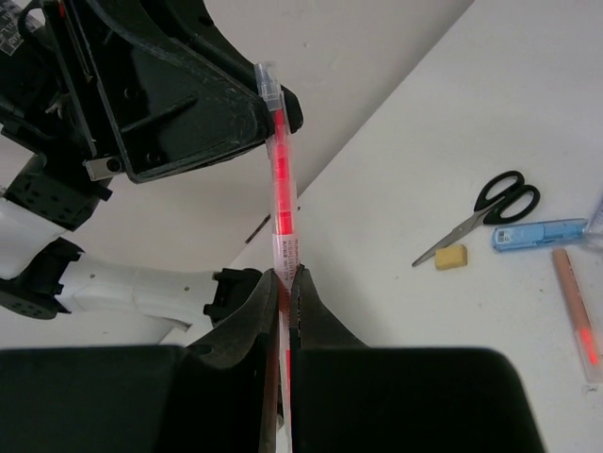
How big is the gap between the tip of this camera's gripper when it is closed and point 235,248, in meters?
0.660

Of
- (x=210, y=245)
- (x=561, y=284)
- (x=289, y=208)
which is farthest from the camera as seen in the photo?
(x=210, y=245)

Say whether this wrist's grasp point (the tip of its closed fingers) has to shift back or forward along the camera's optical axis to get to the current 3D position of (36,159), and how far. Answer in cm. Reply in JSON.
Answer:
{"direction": "forward", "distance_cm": 12.1}

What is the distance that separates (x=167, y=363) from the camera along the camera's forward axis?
0.033m

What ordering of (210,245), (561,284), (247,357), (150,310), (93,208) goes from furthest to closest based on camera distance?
(210,245), (150,310), (561,284), (93,208), (247,357)

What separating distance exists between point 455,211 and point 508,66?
225 millimetres

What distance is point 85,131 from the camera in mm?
175

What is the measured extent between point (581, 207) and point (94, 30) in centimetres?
40.0

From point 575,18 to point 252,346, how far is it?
0.585 meters

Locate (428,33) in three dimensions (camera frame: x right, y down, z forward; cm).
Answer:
(22.9, -35.7, 67.5)

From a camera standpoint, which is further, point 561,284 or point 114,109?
point 561,284

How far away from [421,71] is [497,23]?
0.128 m

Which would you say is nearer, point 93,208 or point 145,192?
point 93,208

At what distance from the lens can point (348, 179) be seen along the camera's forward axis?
64.2cm

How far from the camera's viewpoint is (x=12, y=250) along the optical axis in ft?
1.183

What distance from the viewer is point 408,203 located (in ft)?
1.672

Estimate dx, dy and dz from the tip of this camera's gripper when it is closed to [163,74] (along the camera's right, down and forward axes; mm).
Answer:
(-53, -83, 4)

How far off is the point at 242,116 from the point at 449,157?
1.405ft

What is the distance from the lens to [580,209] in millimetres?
342

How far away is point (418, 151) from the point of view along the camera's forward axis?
546mm

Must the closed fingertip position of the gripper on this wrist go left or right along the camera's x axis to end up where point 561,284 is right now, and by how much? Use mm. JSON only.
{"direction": "right", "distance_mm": 232}

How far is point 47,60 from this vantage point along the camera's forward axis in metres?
0.212

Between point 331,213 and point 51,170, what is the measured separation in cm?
43.4

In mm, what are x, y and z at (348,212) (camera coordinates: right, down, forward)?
(72, -26, 598)

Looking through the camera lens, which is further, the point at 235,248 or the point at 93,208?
the point at 235,248

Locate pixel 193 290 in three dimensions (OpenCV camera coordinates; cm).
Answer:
(-13.5, 7.5, 45.9)

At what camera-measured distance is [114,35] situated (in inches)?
6.30
